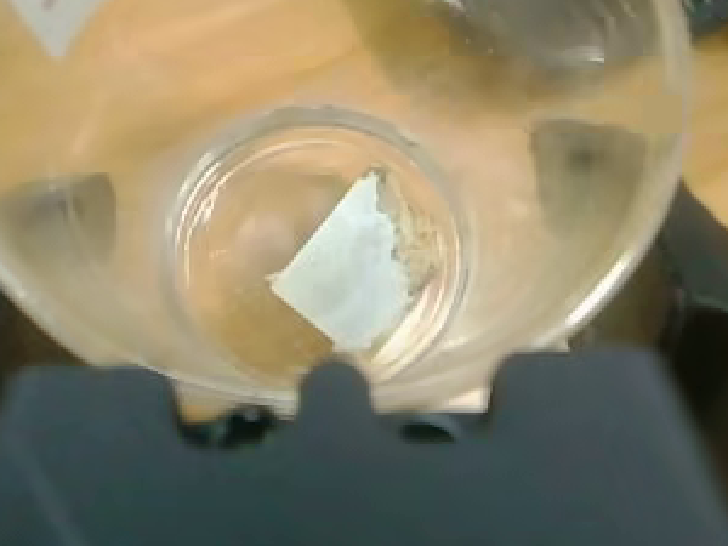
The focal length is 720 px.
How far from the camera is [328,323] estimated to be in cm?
14.4

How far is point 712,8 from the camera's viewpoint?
0.583 feet

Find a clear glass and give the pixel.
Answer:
(309, 76)

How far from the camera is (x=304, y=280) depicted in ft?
0.479

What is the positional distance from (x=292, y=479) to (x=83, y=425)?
17mm

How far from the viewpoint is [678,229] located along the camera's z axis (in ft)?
0.300

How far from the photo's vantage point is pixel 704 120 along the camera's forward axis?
7.76 inches

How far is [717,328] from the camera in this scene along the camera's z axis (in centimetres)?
8.4

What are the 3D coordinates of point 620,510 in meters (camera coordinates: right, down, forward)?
(0.017, 0.015, 0.049)

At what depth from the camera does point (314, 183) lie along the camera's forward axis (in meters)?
0.152

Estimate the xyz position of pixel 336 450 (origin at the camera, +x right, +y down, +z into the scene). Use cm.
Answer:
(-0.2, 1.3, 5.3)

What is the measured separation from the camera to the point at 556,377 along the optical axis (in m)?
0.057
